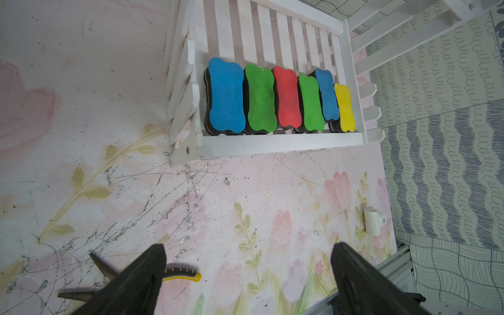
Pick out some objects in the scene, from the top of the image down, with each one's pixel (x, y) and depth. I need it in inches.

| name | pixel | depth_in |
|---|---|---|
| white wooden rack | [298, 36] | 10.5 |
| green eraser | [259, 97] | 7.6 |
| blue eraser | [330, 111] | 9.9 |
| red eraser | [289, 114] | 8.3 |
| blue eraser | [226, 114] | 6.8 |
| yellow eraser | [347, 122] | 10.5 |

